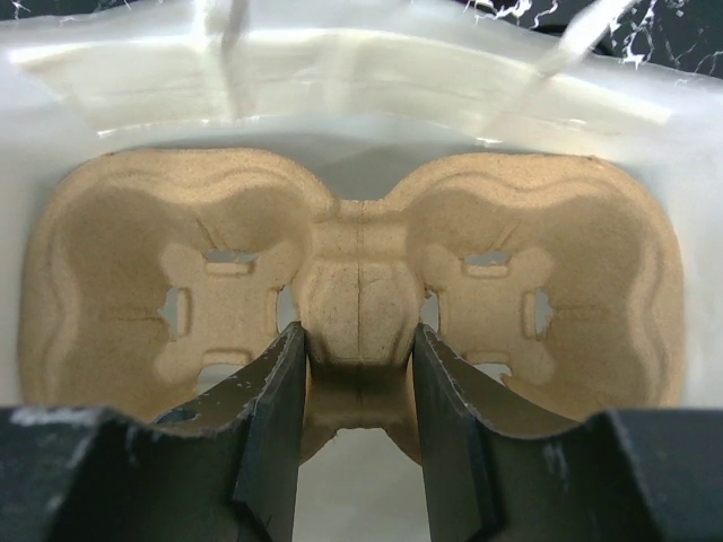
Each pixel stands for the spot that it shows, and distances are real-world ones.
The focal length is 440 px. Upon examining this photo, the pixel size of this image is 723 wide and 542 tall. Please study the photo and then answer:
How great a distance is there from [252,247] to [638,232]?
138 millimetres

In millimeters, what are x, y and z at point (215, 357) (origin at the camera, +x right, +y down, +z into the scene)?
(-58, 31, 170)

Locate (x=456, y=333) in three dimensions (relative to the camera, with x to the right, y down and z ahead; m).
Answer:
(0.036, 0.023, 0.173)

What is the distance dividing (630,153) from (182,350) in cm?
16.9

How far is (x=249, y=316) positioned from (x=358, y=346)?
2.18 inches

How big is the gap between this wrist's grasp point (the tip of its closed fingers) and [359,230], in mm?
34

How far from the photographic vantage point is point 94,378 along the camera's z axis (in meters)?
0.147

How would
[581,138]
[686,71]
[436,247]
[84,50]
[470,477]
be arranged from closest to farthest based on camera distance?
[470,477], [84,50], [581,138], [436,247], [686,71]

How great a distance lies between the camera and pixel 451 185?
0.477ft

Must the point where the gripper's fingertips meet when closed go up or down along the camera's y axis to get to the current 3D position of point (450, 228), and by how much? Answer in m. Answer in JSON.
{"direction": "up", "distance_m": 0.036}

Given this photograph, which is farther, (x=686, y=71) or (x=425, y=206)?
(x=686, y=71)

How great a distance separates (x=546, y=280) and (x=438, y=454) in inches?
4.18

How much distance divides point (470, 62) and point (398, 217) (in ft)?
0.177

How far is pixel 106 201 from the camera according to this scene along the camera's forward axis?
0.464 ft

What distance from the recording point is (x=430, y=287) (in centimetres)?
17.1

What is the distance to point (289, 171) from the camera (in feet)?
0.461

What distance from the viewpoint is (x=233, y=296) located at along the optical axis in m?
0.171

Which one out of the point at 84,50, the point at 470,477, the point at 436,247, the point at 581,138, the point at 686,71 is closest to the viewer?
the point at 470,477

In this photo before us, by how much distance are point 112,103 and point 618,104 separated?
0.125m

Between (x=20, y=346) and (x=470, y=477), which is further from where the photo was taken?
(x=20, y=346)

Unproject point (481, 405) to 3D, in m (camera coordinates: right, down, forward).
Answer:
(0.021, 0.024, 0.080)

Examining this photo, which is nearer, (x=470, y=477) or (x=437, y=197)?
(x=470, y=477)

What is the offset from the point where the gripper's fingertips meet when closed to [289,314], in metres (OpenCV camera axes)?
(-0.029, -0.004, 0.028)

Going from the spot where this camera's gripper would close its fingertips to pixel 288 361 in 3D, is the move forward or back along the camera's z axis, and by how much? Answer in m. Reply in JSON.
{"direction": "back", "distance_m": 0.043}

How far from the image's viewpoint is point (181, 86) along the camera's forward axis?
10.4cm

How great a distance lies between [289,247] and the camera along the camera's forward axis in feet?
0.535

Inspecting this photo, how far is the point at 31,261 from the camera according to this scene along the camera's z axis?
13.4cm
